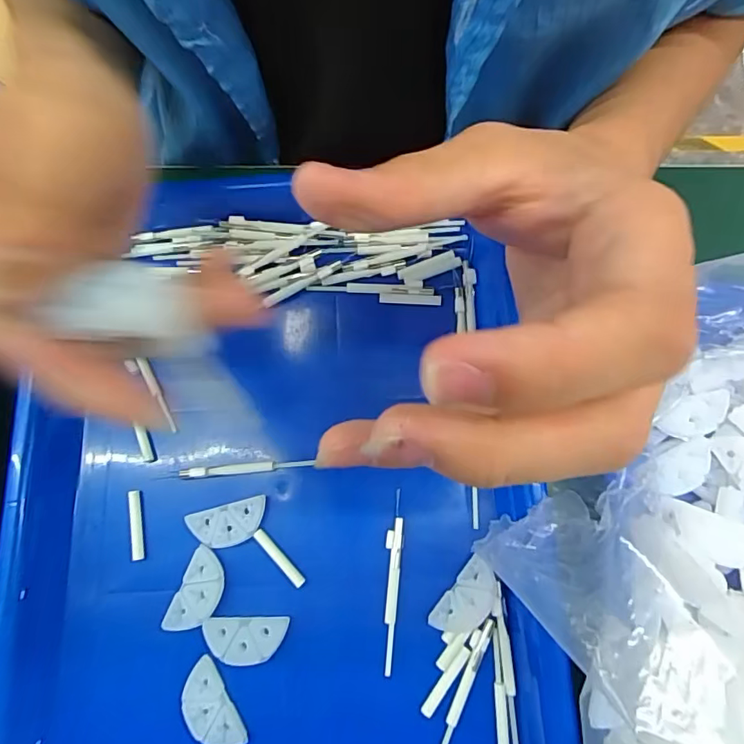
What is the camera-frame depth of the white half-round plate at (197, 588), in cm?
23.7
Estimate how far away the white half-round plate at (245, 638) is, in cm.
23.2
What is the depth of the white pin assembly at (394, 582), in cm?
24.0
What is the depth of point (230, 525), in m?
0.244
